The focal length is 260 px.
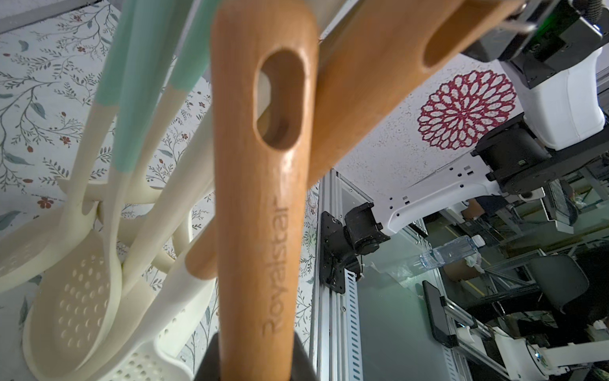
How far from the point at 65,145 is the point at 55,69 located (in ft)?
0.49

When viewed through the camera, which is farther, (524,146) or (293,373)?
(524,146)

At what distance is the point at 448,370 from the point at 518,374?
459 mm

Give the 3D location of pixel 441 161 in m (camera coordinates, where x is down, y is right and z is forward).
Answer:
(-0.079, 0.392, 0.858)

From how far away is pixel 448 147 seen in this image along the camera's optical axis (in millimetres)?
827

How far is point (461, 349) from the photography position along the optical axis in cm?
81.2

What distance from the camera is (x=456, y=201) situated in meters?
0.50

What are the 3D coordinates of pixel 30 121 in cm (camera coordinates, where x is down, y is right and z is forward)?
(-9.4, -39.5, 32.2)

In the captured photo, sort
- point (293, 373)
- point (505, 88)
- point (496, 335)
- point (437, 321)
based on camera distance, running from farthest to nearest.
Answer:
point (496, 335) → point (437, 321) → point (505, 88) → point (293, 373)

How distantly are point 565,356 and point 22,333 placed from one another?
54.77 inches

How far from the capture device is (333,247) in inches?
24.19

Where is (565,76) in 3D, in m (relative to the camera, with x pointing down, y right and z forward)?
(-0.106, 0.256, 0.316)

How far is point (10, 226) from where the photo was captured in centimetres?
25.7

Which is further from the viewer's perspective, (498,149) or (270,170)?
(498,149)

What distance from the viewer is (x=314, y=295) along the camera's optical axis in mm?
527

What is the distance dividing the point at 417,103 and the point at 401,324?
52.6 cm

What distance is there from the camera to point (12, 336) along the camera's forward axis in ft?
0.72

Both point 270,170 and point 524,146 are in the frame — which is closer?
point 270,170

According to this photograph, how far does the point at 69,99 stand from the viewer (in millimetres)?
376

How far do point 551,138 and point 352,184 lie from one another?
0.53 metres

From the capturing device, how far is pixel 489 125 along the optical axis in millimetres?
776

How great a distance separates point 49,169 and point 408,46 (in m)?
0.45

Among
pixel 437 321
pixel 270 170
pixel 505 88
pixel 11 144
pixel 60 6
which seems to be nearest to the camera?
pixel 270 170
